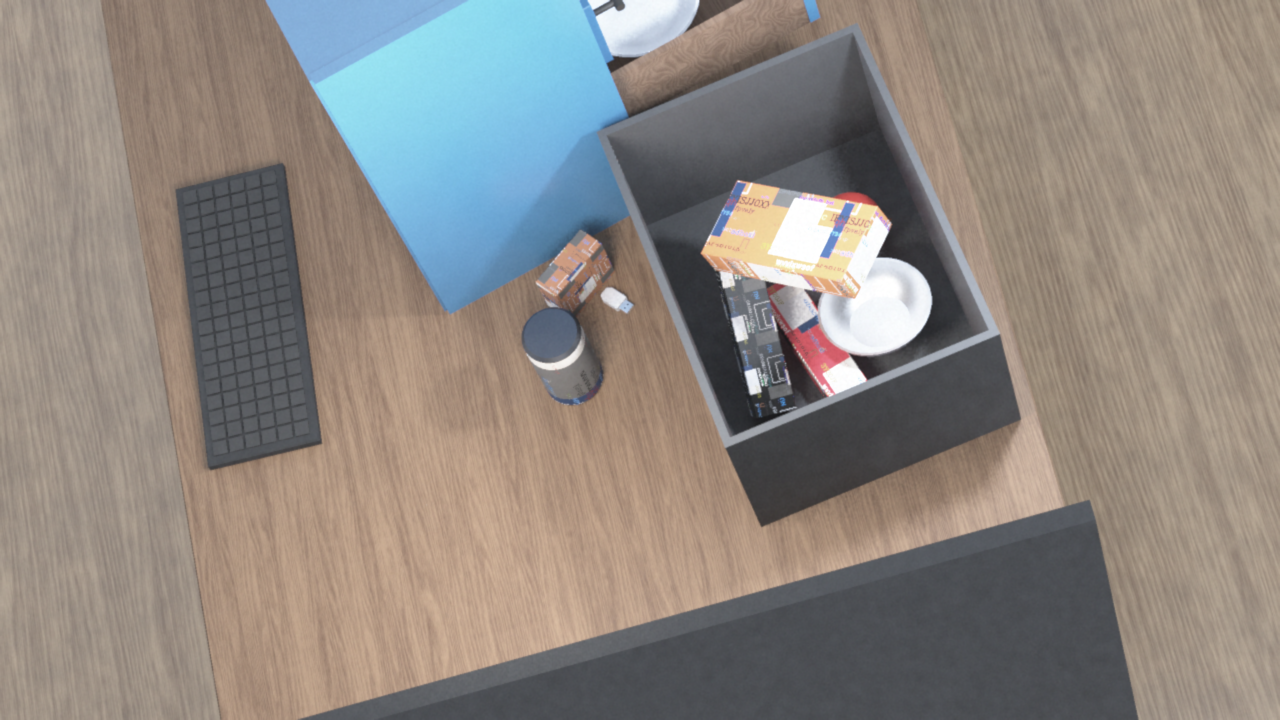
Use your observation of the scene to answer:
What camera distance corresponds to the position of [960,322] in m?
3.710

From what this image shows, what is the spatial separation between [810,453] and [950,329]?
26.3 cm

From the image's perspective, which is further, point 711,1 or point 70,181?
point 70,181

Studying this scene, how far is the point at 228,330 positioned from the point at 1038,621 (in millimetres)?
1109

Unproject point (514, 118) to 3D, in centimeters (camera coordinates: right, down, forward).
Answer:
(-13.1, -25.2, 357.8)

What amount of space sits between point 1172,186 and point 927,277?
1138 mm

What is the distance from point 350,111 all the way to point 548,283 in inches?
15.97

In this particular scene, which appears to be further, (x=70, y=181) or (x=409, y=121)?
(x=70, y=181)

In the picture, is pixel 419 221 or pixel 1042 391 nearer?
pixel 419 221

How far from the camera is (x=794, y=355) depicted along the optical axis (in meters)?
3.733

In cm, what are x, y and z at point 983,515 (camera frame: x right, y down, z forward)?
(36.2, 16.4, 361.6)

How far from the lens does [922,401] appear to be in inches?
138.98

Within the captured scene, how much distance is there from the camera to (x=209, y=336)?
3.872 m

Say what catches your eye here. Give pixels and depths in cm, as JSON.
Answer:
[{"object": "box", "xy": [756, 344], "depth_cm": 366.0}]

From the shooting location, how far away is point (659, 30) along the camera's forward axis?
3.763 m

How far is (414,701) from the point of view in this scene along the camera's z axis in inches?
120.79

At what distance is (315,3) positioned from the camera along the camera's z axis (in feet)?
11.165

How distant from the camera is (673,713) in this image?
10.539ft
